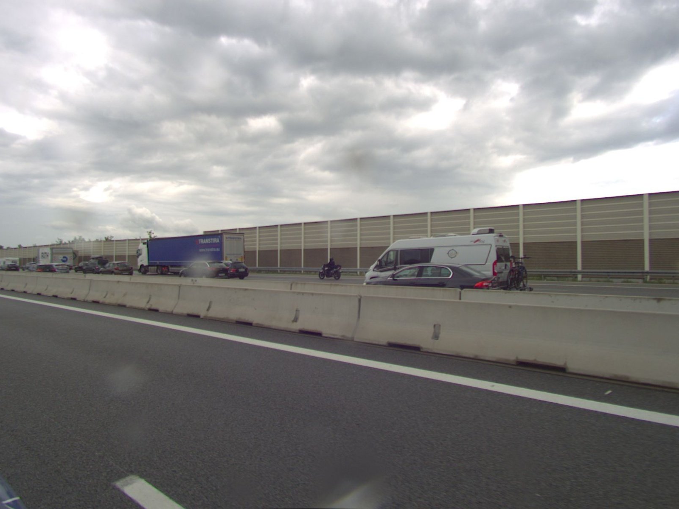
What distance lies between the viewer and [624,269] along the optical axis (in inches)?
1213

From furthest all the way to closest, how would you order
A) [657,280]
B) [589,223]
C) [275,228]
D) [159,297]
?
[275,228] → [589,223] → [657,280] → [159,297]

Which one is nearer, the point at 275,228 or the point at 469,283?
the point at 469,283

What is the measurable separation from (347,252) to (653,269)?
84.0 ft

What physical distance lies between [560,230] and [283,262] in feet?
98.5

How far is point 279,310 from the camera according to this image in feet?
29.1

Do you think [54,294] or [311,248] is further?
[311,248]

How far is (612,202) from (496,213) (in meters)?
8.02

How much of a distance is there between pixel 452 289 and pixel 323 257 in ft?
120

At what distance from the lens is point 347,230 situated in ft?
150

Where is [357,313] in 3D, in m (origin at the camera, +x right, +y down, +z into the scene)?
(0.30, 1.03, 7.65)

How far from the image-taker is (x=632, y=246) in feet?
100

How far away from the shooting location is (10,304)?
14.7 meters

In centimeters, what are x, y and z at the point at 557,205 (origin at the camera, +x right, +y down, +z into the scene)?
(1668, -363, 3376)

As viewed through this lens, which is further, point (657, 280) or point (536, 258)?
point (657, 280)

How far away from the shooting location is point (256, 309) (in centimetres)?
928

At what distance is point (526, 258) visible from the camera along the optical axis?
16.3 m

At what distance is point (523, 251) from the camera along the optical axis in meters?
17.6

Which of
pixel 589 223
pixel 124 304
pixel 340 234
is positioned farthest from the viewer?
pixel 340 234

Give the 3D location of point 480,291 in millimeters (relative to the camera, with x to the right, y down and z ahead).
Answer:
(3449, 888, 10709)

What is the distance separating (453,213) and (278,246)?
73.8 feet

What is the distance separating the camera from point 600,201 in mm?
32016

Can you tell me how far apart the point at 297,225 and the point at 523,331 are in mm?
45203
